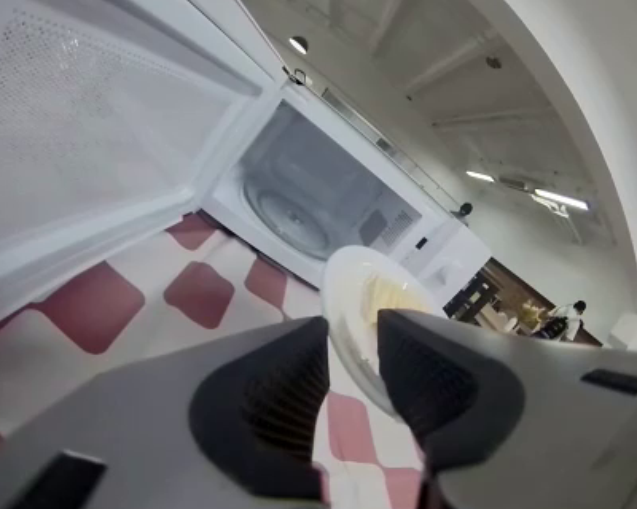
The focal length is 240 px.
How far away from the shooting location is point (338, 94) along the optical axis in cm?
368.9

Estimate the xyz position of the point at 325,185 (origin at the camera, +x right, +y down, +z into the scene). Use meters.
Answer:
(0.017, -0.170, 0.574)

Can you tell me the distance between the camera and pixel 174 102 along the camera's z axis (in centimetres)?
14.9

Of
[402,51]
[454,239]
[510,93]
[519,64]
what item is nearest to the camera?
[454,239]

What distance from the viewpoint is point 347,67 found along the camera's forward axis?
3.42m

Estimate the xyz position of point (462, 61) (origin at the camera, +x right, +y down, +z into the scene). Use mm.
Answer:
(1790, -2329, 2016)

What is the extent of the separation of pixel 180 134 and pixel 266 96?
112 mm

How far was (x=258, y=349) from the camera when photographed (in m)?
0.09

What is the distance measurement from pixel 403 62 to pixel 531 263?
4.31m

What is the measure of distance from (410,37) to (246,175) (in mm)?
3560

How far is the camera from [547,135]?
6.644 ft

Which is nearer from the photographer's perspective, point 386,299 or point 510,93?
point 386,299

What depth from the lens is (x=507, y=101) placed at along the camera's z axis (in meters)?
2.07

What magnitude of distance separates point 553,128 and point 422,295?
3.52 meters

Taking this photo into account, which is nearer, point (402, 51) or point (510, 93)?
point (510, 93)

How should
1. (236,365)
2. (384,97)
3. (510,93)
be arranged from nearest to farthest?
1. (236,365)
2. (510,93)
3. (384,97)

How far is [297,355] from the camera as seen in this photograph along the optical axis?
0.304ft

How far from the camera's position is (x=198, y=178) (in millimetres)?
283

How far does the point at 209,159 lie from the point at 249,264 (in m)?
0.16

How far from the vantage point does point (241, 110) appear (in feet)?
0.76

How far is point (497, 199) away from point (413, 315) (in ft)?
18.13

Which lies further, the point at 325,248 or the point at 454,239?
the point at 325,248

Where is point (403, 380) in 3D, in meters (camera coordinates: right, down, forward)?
(0.036, 0.057, 0.101)
